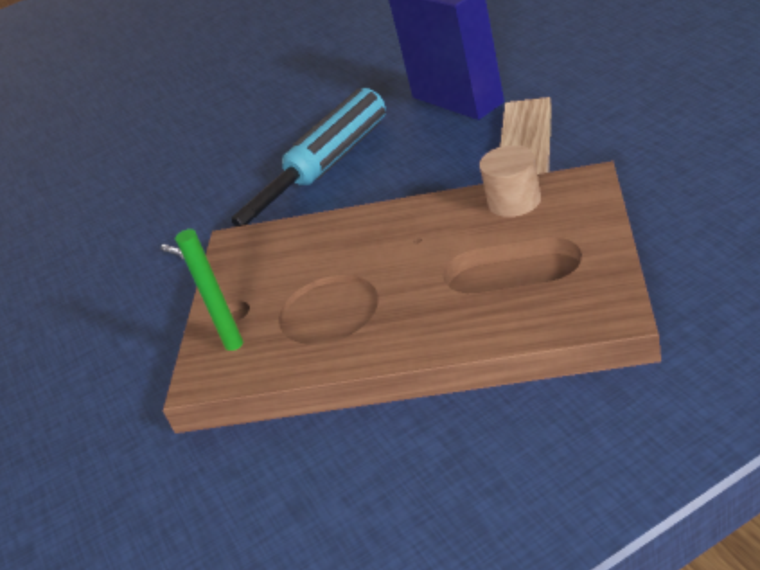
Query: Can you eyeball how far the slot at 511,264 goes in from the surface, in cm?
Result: 0.9
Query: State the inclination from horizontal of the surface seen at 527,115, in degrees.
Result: 0
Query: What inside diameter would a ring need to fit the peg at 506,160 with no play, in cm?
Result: 2.5
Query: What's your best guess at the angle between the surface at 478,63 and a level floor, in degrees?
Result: 90
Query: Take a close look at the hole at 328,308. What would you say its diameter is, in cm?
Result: 4.4
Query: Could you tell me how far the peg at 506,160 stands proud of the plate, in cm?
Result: 2.2
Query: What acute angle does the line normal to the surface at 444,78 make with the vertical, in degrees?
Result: 90
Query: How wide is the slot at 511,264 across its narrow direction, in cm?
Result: 3.0
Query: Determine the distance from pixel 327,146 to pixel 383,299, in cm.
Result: 13.5
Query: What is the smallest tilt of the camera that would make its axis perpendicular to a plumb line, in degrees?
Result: 38
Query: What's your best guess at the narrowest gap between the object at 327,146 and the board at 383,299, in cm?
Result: 0.6
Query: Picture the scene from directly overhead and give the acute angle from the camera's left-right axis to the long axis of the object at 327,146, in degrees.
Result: 54
